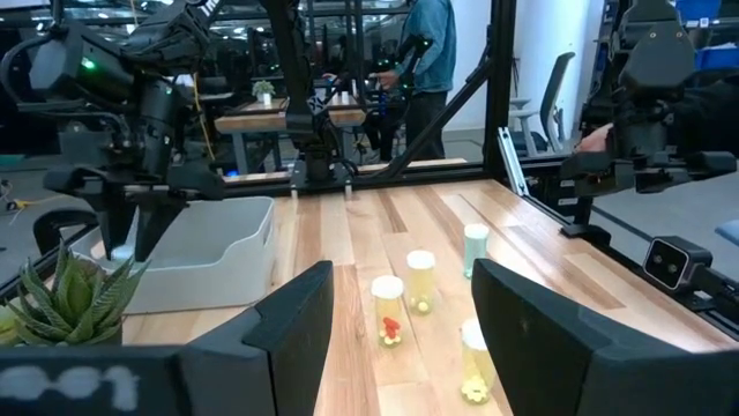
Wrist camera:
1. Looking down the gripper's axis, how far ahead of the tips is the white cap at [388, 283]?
About 19.6 centimeters
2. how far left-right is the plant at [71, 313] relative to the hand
Left: 23.7 centimeters
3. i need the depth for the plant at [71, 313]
About 27.7 centimeters
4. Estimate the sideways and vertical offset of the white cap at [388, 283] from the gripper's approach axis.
Right: 0.4 centimeters and down: 12.0 centimeters
